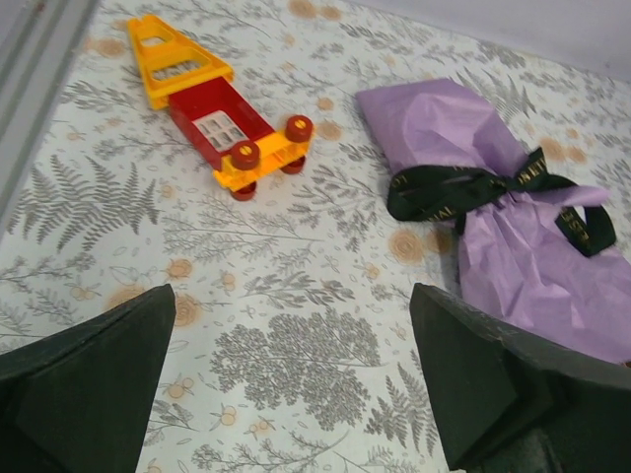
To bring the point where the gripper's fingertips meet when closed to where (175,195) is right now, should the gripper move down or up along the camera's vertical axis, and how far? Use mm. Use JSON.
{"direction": "up", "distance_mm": 60}

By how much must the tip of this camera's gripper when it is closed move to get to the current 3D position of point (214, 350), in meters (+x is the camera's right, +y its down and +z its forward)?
(-0.079, 0.078, 0.211)

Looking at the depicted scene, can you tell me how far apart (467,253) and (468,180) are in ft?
0.243

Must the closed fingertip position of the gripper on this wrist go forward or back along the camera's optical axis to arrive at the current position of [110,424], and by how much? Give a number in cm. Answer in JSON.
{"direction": "back", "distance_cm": 5.2}

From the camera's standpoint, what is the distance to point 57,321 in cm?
33.5

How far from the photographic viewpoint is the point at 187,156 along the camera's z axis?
0.430 metres

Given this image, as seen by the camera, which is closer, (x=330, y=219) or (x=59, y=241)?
(x=59, y=241)

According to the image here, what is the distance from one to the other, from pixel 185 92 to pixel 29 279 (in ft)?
0.758

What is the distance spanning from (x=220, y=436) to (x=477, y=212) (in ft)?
1.041

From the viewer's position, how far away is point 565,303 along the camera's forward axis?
0.423 m

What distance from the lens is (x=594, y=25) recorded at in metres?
0.630

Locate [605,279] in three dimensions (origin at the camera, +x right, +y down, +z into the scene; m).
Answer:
(0.305, 0.045, 0.454)

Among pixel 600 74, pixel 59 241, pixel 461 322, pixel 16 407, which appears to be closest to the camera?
pixel 16 407

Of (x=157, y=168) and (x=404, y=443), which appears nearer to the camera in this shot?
(x=404, y=443)

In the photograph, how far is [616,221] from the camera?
56.2 centimetres

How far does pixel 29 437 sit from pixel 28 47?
53.0 cm

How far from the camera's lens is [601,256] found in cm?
46.8

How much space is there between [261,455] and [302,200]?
0.242 metres

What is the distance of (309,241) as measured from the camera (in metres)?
0.428

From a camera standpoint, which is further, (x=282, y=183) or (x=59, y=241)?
(x=282, y=183)

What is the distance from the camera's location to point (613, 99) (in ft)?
2.220

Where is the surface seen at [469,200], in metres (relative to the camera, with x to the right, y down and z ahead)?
(0.154, -0.036, 0.430)

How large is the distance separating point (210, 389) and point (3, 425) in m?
0.304

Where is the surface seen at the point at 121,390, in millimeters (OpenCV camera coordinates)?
(-49, 39, 103)

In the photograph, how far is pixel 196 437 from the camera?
0.329 m

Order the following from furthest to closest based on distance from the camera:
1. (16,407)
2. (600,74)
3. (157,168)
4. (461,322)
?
1. (600,74)
2. (157,168)
3. (461,322)
4. (16,407)

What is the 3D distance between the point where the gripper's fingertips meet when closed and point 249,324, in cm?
24.1
